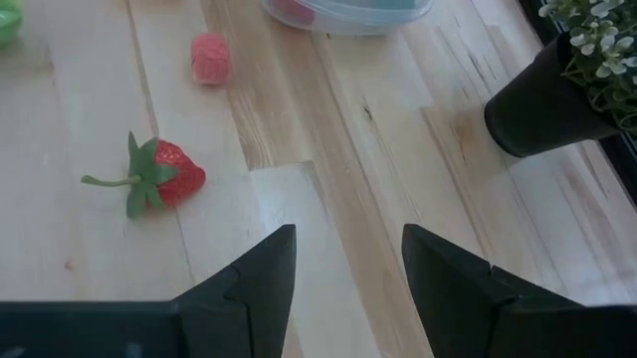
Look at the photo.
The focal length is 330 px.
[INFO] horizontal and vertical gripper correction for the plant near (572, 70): right: 15.9cm and up: 5.0cm
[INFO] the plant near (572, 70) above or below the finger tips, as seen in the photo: above
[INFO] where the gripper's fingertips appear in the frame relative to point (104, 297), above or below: above
